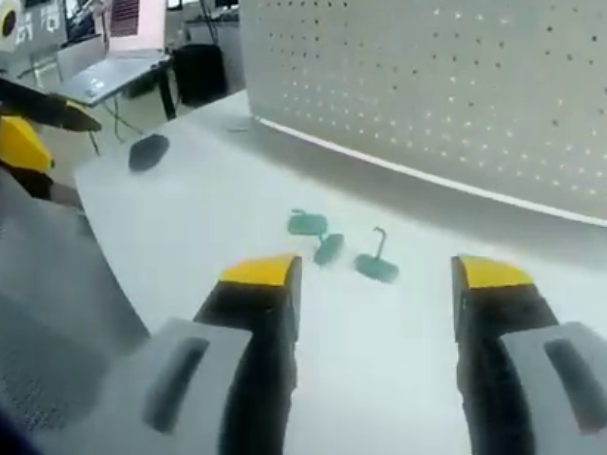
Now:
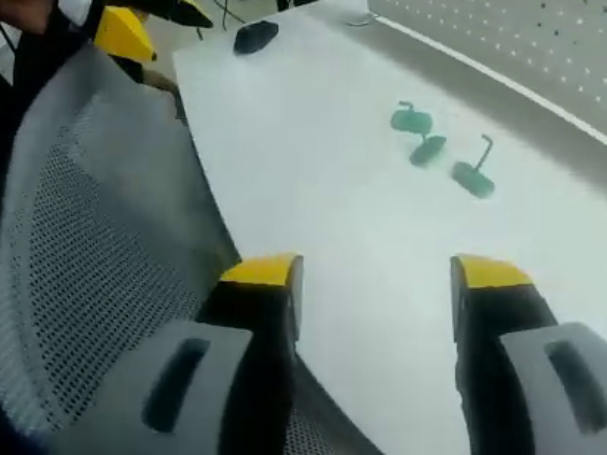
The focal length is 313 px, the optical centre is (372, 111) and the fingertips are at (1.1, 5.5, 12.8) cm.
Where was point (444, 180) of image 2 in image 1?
[349, 274]
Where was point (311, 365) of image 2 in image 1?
out of view
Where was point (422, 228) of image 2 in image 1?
[340, 323]
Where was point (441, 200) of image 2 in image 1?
[350, 294]
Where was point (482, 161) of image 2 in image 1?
[380, 250]
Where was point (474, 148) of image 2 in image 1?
[371, 240]
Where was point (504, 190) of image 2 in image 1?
[409, 271]
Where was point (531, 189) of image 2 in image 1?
[435, 262]
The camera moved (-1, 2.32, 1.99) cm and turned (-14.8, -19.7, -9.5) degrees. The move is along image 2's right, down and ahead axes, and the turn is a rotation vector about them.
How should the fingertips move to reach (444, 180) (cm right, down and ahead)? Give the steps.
In image 1: (349, 274)
Lens distortion: too large to triangulate
Depth ≈ 28.2 cm
Right of the camera ≈ 6.7 cm
Down from the camera ≈ 6.5 cm
Offset = (right, down, depth) - fingertips = (6.7, 6.5, 28.2) - (1.1, 5.5, 12.8) = (5.6, 1.0, 15.4) cm
Between the fingers? no
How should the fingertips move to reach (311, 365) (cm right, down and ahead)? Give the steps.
In image 1: out of view, so can't triangulate
Depth ≈ 15.4 cm
Right of the camera ≈ -4.1 cm
Down from the camera ≈ 17.1 cm
Offset = (right, down, depth) - fingertips = (-4.1, 17.1, 15.4) - (1.1, 5.5, 12.8) = (-5.2, 11.6, 2.6) cm
Between the fingers? no
